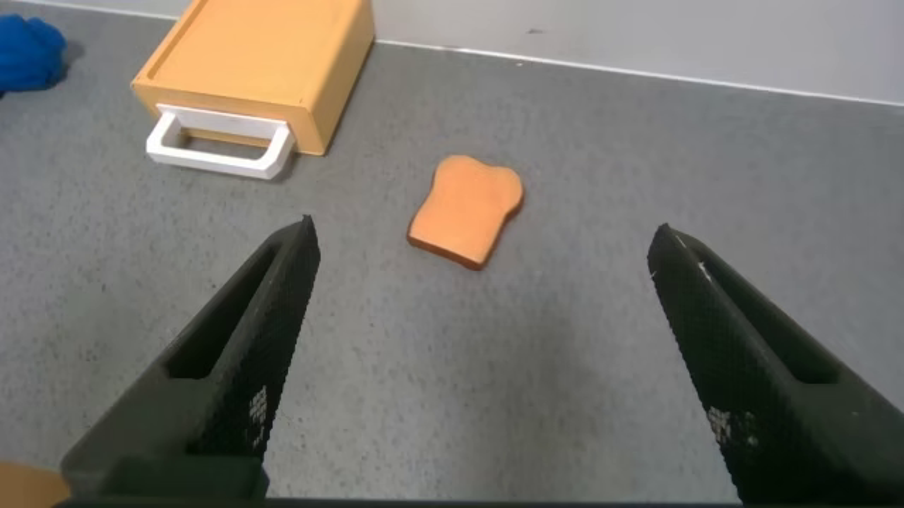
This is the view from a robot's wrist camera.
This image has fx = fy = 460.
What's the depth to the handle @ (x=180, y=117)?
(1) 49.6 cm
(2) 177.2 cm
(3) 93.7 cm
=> (1)
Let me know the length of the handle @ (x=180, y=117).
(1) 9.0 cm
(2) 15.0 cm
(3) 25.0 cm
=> (2)
